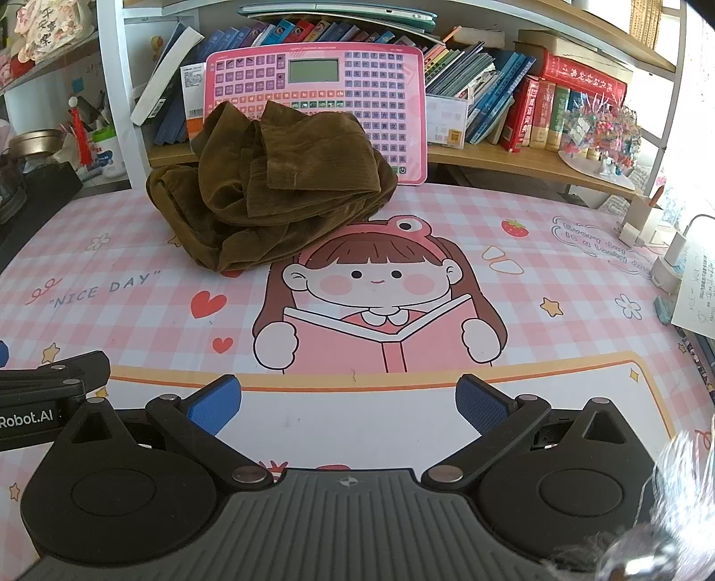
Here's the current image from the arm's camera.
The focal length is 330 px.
Give a pixel on the pink toy keyboard tablet, and its distance along the optical axis in cm.
=> 317,89, 39.2 centimetres
Is the bookshelf near 515,156 less than 30 centimetres out from the lens? Yes or no?
=> No.
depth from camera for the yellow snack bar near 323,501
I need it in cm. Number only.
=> No yellow snack bar in this image.
